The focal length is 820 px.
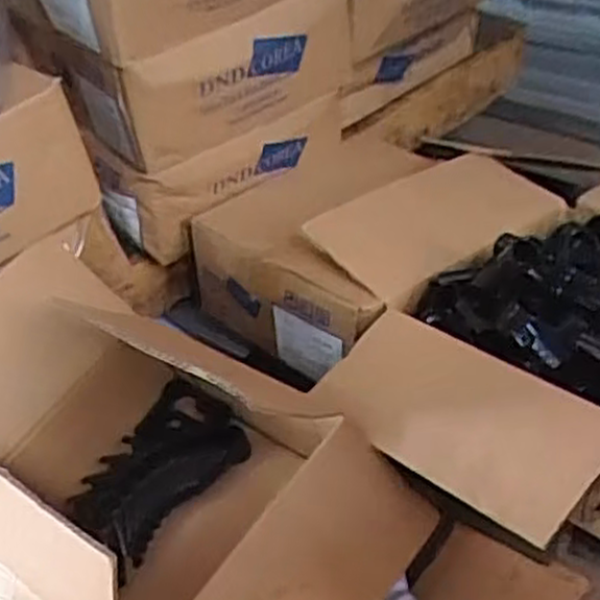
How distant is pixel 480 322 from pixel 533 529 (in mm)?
220

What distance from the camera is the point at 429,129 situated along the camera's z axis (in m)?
1.36

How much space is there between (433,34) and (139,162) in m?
0.48

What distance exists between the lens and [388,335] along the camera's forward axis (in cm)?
81.4

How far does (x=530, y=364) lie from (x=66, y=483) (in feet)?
1.67

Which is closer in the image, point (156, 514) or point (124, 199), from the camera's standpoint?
point (156, 514)

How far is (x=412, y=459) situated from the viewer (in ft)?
2.34

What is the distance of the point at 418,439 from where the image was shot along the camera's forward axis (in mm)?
720

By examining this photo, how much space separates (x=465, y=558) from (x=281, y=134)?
0.56 meters

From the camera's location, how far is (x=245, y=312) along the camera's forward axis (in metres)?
1.01

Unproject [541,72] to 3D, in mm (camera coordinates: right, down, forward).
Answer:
(507, -475, 1823)

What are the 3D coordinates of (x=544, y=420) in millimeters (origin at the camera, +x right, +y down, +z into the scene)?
(209, 104, 708)

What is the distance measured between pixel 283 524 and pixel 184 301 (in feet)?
1.68

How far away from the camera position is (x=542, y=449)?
2.259 ft

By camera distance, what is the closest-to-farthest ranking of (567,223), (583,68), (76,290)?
1. (76,290)
2. (567,223)
3. (583,68)

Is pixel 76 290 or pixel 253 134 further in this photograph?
pixel 253 134

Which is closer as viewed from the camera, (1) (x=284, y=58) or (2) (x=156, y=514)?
(2) (x=156, y=514)

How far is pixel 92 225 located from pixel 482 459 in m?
0.52

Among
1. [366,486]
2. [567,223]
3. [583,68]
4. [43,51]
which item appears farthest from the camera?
[583,68]

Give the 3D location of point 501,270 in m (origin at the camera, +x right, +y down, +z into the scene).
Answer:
(0.196, -0.027, 0.820)

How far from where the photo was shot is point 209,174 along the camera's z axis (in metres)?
1.04

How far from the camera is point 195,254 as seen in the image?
104.2 cm

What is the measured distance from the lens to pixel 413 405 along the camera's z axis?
0.74 metres
